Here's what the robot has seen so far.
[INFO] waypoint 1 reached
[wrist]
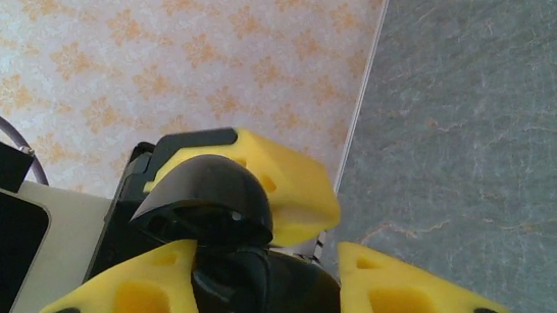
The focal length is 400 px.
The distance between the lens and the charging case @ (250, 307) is 71mm.
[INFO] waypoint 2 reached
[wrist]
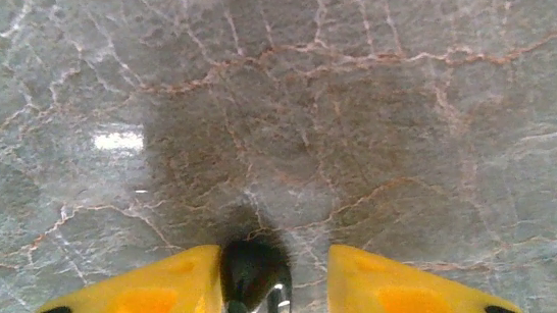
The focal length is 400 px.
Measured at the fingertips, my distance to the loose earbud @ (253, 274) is 9mm.
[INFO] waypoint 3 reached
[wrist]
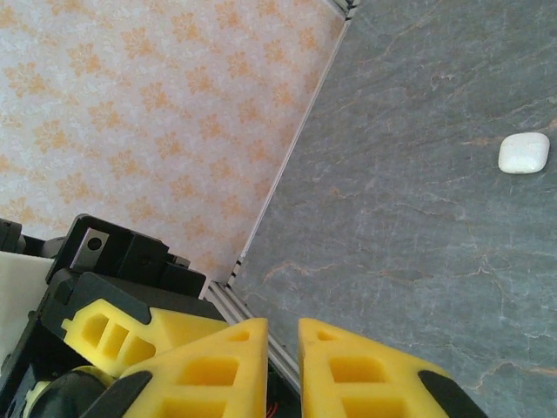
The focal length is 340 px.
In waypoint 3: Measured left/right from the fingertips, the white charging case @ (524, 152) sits 264mm right.
